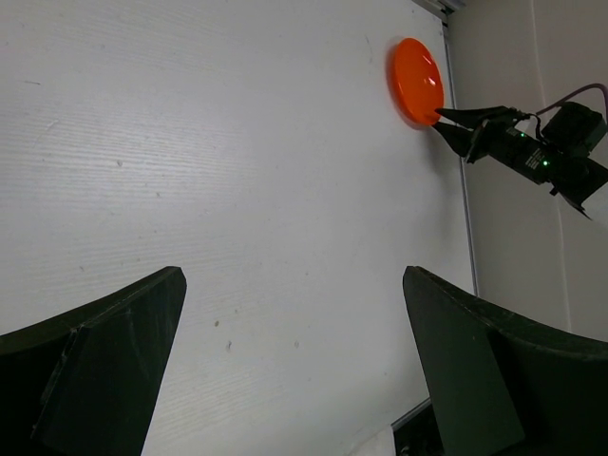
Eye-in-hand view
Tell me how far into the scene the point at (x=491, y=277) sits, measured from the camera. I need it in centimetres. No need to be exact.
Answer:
78 centimetres or so.
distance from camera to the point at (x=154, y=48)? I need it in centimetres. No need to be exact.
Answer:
35 centimetres, roughly.
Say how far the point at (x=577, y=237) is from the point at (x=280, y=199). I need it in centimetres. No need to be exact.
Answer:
Best guess: 58 centimetres.
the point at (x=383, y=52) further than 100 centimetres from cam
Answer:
No
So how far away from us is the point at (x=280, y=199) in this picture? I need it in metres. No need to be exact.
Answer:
Maybe 0.44 metres.
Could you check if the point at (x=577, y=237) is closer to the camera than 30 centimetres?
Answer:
No
